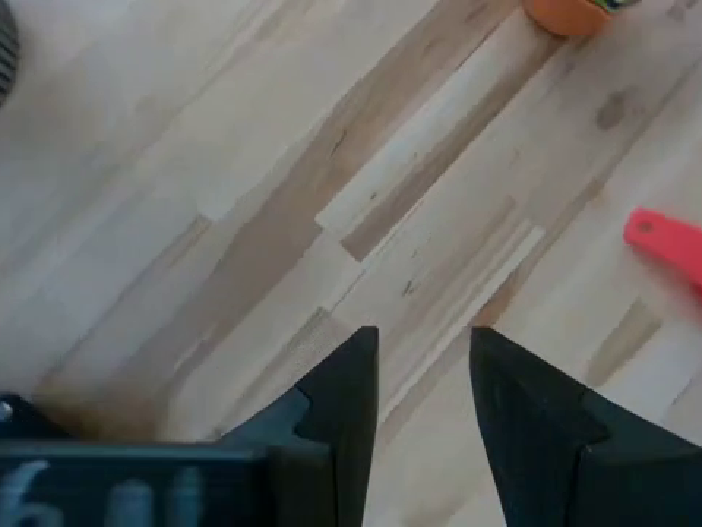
The picture puts pixel (417, 325) at a depth of 33.9 cm.
From where the picture was taken, pixel (133, 264) is about 31.7 cm away.
Looking through the camera, pixel (258, 113) is about 32.6 cm away.
Seen from the camera, pixel (116, 311) lies at a depth of 31.6 cm.
The direct distance between pixel (417, 325) and pixel (306, 70) works out to 19.4 cm.
The real-world distance between pixel (116, 311) and pixel (247, 387) is approximately 9.7 cm.
The vector from pixel (614, 62) to pixel (133, 264) has a length of 38.6 cm.
